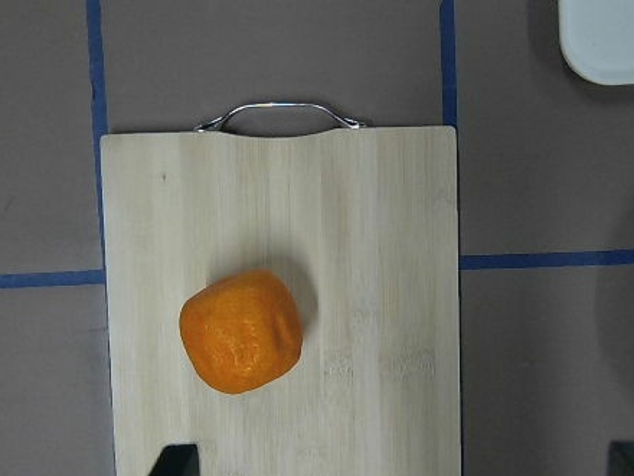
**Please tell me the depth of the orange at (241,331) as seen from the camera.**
The orange at (241,331) lies at roughly 39.3 centimeters from the camera.

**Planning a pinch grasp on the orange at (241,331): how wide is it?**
A gripper closing on the orange at (241,331) needs an opening of about 7.2 centimeters.

